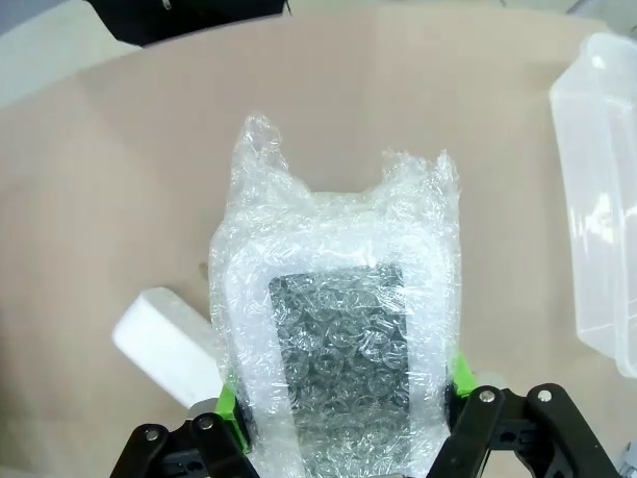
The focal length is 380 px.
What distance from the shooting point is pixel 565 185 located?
34.1 centimetres

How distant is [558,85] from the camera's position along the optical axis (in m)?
0.318

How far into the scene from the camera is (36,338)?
32.0 cm

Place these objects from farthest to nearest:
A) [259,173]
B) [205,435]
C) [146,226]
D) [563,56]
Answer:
1. [563,56]
2. [146,226]
3. [259,173]
4. [205,435]

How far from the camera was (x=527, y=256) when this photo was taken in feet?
1.120

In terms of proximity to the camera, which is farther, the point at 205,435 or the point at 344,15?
the point at 344,15

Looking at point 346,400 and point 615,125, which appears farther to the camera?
point 615,125

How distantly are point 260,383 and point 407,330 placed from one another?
4.7 centimetres

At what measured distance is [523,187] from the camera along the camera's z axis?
1.123 ft

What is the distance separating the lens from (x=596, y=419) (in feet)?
1.126

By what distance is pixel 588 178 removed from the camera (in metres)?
0.289

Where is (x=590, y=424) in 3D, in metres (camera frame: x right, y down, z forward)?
(0.342, 0.232, 0.343)

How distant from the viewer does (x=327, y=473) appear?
0.113 m

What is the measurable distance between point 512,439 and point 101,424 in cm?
39.6

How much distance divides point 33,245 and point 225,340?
1.147ft

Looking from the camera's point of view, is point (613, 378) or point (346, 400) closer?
point (346, 400)

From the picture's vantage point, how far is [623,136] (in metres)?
0.350

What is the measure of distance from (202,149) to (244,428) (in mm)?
276

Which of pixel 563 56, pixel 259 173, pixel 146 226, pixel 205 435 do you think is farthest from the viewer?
pixel 563 56

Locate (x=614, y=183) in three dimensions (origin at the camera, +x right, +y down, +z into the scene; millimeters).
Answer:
(246, -47, 243)

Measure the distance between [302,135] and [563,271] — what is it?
305 millimetres

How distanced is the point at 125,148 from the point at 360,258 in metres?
0.315

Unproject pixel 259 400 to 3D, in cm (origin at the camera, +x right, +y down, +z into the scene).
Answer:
(-1.8, 5.0, 10.9)
